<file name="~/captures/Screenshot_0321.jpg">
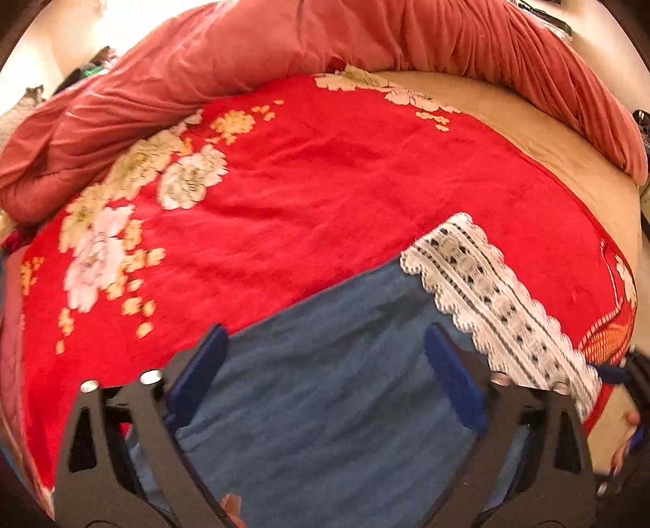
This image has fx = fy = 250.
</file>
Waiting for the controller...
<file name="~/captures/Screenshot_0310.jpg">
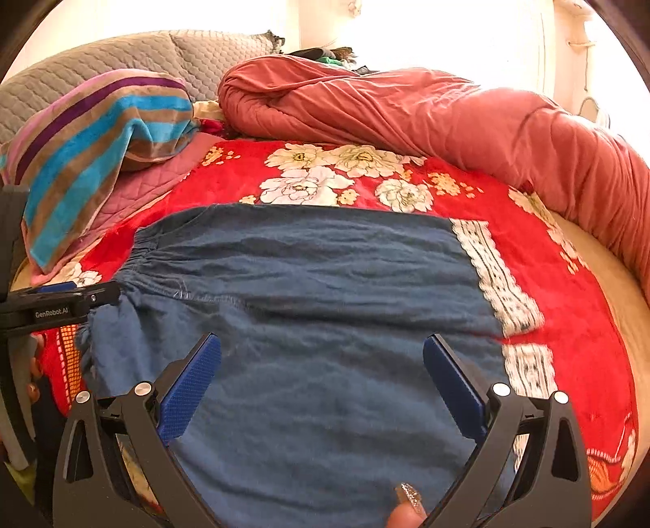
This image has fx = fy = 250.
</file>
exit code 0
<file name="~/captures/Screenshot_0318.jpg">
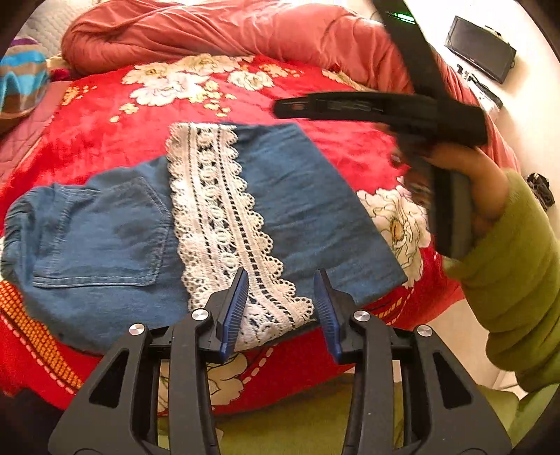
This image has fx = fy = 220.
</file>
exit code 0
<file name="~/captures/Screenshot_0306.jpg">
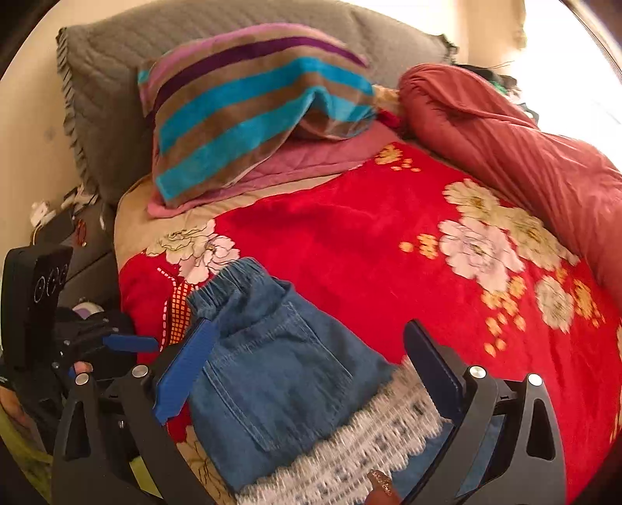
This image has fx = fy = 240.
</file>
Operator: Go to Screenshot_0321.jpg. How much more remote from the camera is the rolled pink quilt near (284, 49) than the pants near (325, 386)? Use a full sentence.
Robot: Relative to the camera, the rolled pink quilt near (284, 49) is deeper than the pants near (325, 386) by 209 millimetres.
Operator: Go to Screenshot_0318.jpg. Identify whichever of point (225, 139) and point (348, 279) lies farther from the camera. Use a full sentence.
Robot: From the camera's viewpoint, the farther of point (225, 139) and point (348, 279) is point (225, 139).
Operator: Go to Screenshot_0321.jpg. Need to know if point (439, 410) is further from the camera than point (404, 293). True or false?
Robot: False
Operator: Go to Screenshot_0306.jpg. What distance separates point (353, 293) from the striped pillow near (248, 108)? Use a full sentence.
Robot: The Euclidean distance from point (353, 293) to the striped pillow near (248, 108) measures 361 millimetres.
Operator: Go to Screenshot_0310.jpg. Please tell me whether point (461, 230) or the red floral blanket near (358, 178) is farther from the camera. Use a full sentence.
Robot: Ranking point (461, 230) and the red floral blanket near (358, 178) by depth, the farther comes out as the red floral blanket near (358, 178).
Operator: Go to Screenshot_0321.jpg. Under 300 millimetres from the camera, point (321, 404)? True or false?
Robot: True
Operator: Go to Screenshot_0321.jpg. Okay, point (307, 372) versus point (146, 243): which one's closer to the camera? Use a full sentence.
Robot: Comparing point (307, 372) with point (146, 243), the nearer to the camera is point (307, 372).
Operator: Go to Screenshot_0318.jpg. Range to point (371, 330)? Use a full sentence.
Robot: The distance from the camera to point (371, 330) is 65 millimetres.
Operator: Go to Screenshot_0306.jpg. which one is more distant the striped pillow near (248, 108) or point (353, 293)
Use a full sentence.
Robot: Between point (353, 293) and the striped pillow near (248, 108), the one that lies farther from the camera is the striped pillow near (248, 108).
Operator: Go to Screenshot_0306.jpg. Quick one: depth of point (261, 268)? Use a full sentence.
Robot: As far as I can tell, point (261, 268) is 237 millimetres from the camera.
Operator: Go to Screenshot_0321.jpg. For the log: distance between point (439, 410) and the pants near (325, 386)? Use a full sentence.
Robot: distance from point (439, 410) to the pants near (325, 386) is roughly 71 millimetres
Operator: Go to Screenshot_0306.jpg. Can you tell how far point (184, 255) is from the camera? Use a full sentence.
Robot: Along the camera's viewing axis, point (184, 255) is 319 millimetres out.
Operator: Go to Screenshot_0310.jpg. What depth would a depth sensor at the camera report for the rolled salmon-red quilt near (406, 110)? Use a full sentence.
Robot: Measured from the camera, the rolled salmon-red quilt near (406, 110) is 495 millimetres away.
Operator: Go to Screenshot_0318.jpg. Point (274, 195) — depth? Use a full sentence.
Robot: The z-distance from the camera to point (274, 195) is 190 millimetres.
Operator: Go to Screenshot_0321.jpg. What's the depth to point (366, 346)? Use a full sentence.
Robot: Point (366, 346) appears at a camera distance of 145 millimetres.
